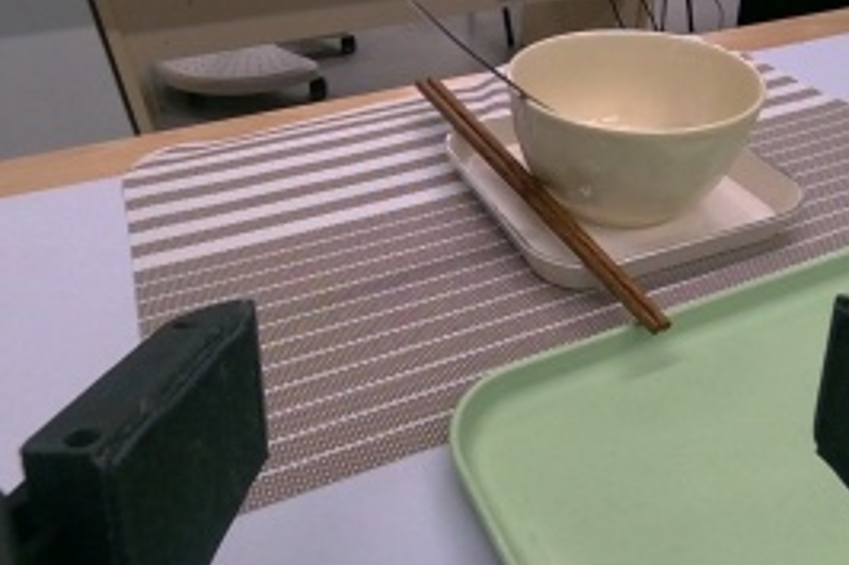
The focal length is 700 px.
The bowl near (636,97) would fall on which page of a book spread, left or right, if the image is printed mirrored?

left

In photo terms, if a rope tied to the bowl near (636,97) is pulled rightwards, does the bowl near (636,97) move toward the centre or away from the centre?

away from the centre

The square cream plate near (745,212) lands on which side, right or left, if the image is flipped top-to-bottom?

right

